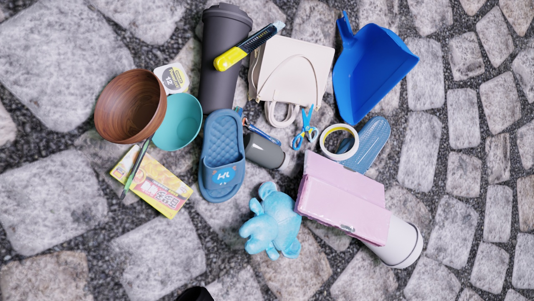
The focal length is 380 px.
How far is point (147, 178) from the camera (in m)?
0.754
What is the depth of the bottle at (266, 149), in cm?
85.9
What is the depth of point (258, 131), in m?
0.864
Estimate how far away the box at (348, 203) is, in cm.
87.7
